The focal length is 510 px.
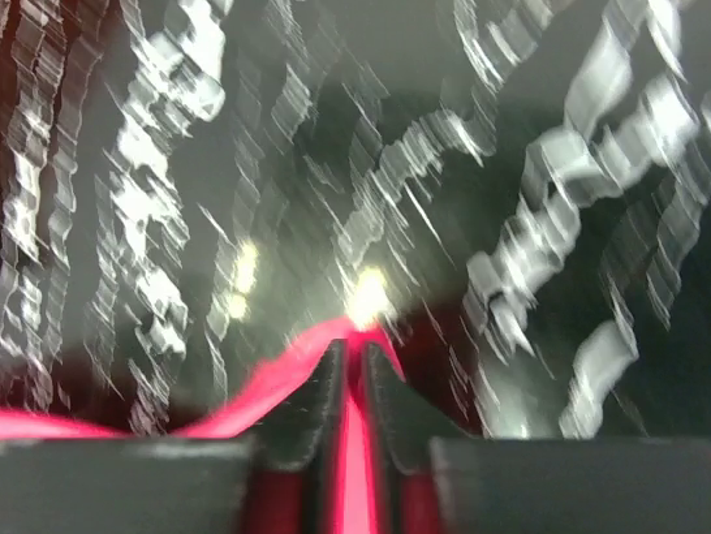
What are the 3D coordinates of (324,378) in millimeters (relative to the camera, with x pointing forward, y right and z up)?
(121, -7, -27)

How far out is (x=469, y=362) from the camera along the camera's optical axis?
0.22 meters

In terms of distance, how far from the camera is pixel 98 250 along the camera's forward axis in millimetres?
313

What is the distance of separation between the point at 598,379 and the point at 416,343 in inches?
2.99

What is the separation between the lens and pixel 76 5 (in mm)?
315

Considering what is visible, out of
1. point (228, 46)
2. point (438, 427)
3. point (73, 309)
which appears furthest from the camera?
point (73, 309)

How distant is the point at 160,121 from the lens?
289mm

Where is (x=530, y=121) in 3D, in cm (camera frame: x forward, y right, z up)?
(20.7, 7.1, 5.9)

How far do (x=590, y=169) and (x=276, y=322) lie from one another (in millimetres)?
160

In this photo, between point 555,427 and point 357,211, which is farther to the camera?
point 357,211

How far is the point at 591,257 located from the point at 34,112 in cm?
34.4

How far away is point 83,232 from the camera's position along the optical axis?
318 mm

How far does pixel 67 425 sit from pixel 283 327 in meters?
0.19

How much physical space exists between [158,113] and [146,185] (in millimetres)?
41

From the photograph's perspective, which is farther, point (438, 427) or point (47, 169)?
point (47, 169)

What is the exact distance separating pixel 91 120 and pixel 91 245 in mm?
76

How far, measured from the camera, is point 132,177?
0.30 m

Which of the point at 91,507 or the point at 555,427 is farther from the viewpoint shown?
the point at 555,427

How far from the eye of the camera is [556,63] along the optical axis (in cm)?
20.2

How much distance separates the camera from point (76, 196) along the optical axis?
32.0 cm

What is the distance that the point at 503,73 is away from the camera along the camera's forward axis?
0.692 feet

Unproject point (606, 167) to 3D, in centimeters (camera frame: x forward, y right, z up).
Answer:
(19.6, 9.6, 3.8)

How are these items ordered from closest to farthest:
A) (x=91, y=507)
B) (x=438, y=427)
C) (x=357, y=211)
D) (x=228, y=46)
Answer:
(x=91, y=507) → (x=438, y=427) → (x=357, y=211) → (x=228, y=46)
